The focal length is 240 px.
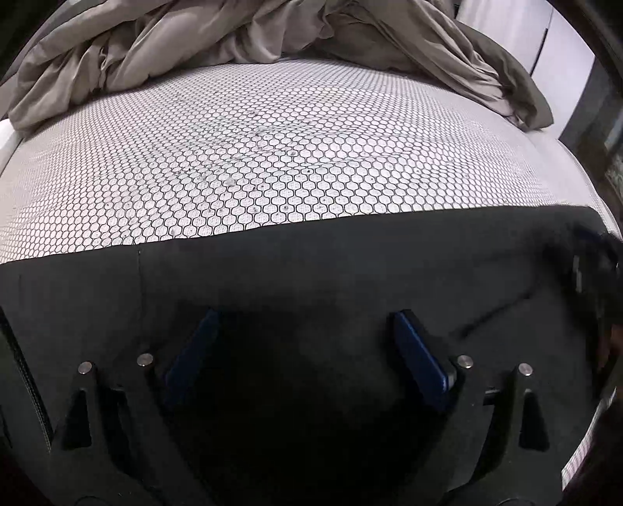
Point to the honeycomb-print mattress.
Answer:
(272, 156)

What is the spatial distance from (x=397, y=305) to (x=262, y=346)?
0.267 ft

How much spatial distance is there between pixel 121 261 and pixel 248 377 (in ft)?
0.378

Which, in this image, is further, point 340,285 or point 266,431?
point 340,285

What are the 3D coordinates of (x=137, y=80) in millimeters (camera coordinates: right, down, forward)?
(-326, -332, 282)

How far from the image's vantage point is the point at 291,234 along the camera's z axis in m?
0.151

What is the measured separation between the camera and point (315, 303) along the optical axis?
5.12 inches

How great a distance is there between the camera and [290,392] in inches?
4.06

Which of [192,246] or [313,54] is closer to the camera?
[192,246]

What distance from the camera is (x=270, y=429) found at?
91 millimetres

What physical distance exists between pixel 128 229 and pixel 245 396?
149 millimetres

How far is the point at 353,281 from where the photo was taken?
0.455 feet

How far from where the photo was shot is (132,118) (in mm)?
244

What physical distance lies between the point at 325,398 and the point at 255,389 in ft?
0.116

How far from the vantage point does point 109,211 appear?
15.5 centimetres

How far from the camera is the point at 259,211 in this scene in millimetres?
170

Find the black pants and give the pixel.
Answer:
(311, 273)

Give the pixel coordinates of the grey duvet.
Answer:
(194,47)

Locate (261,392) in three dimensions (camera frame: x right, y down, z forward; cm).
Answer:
(-2.2, 6.9, 10.1)

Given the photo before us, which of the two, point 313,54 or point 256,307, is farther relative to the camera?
point 313,54
